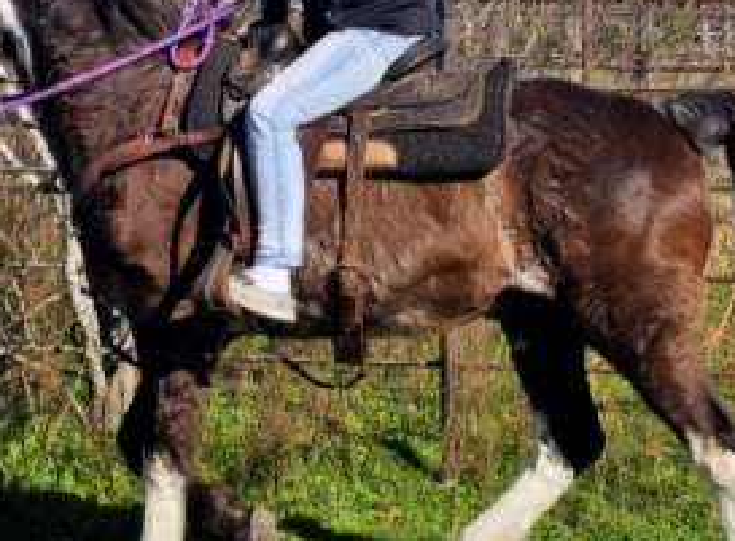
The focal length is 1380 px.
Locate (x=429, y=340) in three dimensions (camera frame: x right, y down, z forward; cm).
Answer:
(34, 38, 766)

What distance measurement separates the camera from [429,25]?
5.07 meters

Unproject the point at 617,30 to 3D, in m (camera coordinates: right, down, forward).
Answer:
(1.90, -1.82, 10.39)

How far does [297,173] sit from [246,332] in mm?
708

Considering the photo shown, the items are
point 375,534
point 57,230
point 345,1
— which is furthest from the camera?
point 57,230

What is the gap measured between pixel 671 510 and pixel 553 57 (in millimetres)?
2855

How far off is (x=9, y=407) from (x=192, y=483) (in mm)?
2108

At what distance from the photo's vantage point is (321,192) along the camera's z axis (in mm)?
4964

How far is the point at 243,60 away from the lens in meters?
5.01

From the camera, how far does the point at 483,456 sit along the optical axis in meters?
6.79

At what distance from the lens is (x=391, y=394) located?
25.4ft

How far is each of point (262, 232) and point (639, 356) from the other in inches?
55.5

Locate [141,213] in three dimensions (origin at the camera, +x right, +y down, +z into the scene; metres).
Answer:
(-0.82, -0.20, 4.98)

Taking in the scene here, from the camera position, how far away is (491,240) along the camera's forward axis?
5.00 meters

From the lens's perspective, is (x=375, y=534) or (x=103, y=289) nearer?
(x=103, y=289)

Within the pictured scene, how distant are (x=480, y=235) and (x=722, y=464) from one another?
3.84ft

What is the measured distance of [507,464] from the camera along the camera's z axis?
6.82 metres

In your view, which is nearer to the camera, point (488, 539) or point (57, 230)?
point (488, 539)

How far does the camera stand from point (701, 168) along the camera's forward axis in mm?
5127

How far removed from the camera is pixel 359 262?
4.95 meters

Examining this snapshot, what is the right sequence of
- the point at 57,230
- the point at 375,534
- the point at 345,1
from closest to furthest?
the point at 345,1, the point at 375,534, the point at 57,230

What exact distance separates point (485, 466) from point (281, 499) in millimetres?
1003

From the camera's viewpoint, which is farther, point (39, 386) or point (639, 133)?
point (39, 386)
